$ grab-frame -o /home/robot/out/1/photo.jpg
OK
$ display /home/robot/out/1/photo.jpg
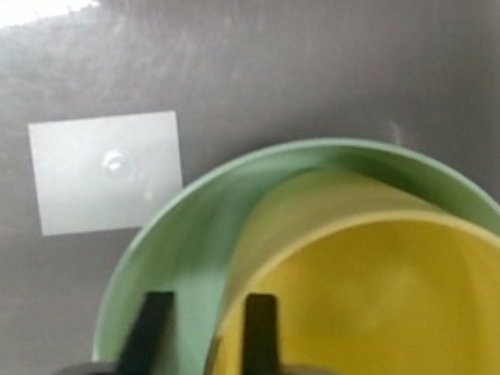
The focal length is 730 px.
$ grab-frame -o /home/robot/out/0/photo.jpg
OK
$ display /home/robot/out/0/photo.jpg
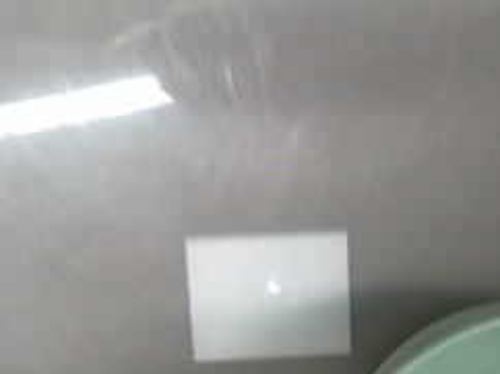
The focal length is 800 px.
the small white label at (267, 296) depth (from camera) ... 23.1 centimetres.
